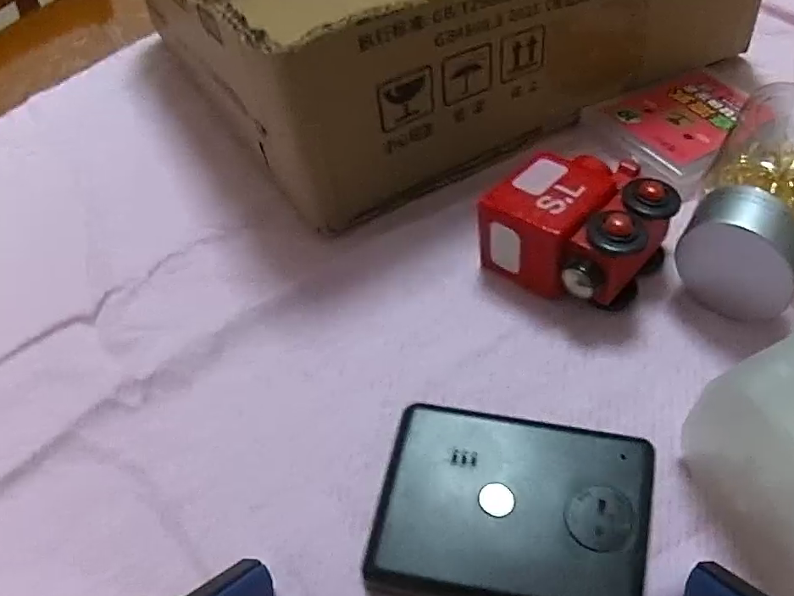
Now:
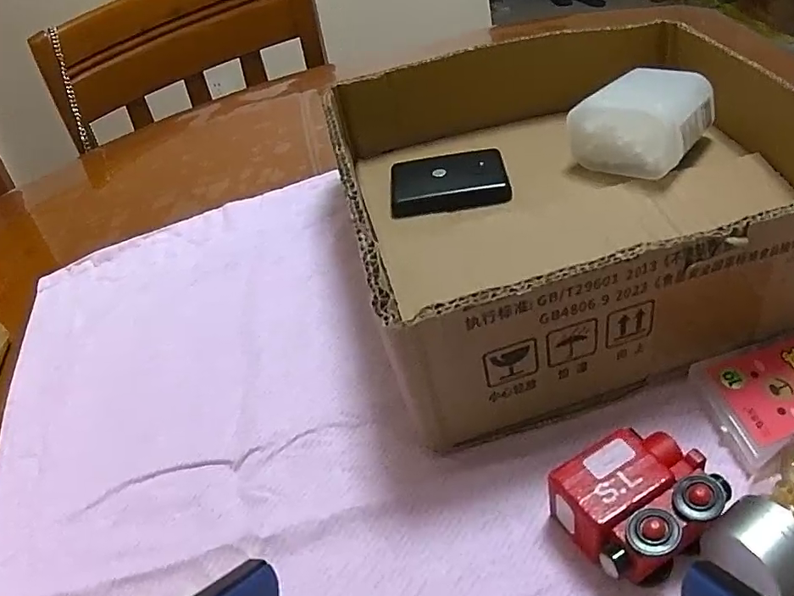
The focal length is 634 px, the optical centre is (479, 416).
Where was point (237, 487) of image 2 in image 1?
[100, 339]
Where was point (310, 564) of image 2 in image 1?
[214, 386]
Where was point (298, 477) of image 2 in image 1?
[173, 303]
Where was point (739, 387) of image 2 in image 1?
[638, 122]
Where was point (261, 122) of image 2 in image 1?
[53, 30]
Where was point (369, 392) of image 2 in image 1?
[234, 200]
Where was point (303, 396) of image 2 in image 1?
[158, 225]
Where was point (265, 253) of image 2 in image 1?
[83, 122]
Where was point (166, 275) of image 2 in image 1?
out of view
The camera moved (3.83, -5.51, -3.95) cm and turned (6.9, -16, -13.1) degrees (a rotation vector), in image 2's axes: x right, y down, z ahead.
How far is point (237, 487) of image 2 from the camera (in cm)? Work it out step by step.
Same point in image 1: (100, 339)
Lens distortion: too large to triangulate
Depth by eye ≈ 25.7 cm
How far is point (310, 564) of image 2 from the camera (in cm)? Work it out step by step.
Same point in image 1: (214, 386)
Lens distortion: too large to triangulate
Depth by eye ≈ 23.2 cm
